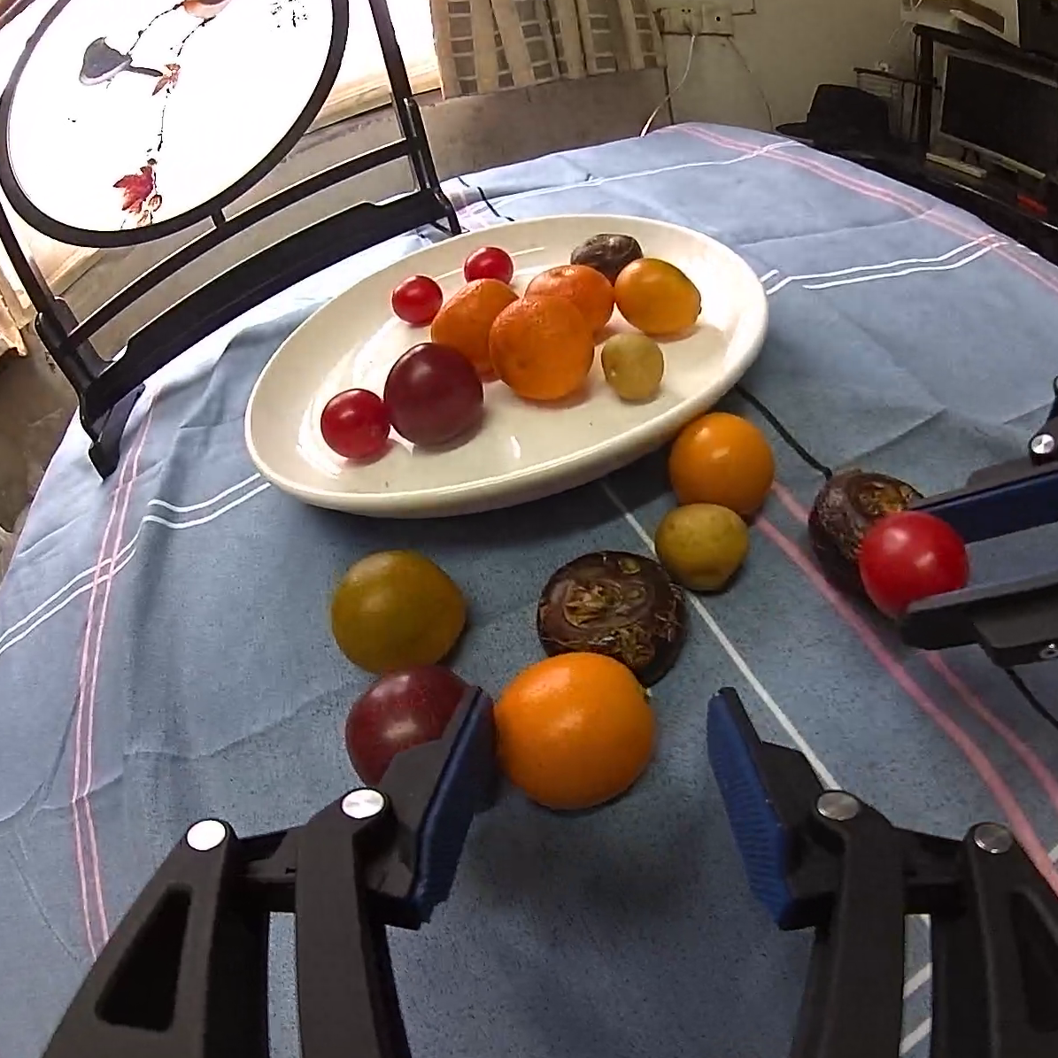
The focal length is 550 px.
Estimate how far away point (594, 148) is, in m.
0.55
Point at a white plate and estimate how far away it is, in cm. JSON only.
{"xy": [519, 490], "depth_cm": 16.1}
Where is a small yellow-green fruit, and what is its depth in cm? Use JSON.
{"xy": [700, 548], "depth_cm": 15.4}
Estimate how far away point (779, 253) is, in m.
0.31
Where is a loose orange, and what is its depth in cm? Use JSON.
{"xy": [576, 729], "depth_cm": 11.4}
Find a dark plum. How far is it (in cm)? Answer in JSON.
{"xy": [399, 721], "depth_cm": 11.7}
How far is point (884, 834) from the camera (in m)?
0.07
